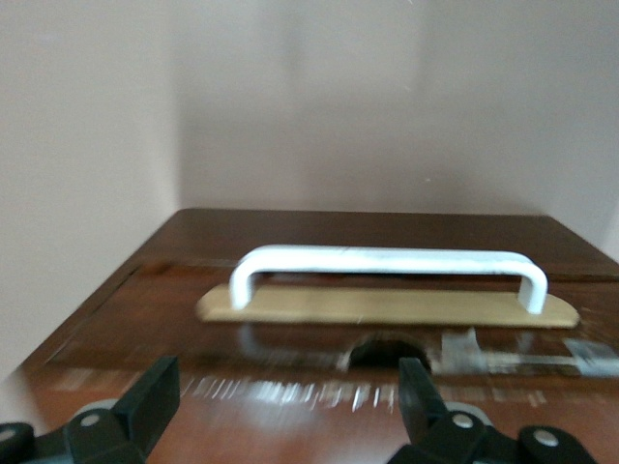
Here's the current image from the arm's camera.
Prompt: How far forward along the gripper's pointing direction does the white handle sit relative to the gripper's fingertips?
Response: About 4.0 centimeters along the axis.

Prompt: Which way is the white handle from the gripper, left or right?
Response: Left, as far as I can tell.

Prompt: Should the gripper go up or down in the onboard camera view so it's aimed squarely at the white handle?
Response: Direction: up.

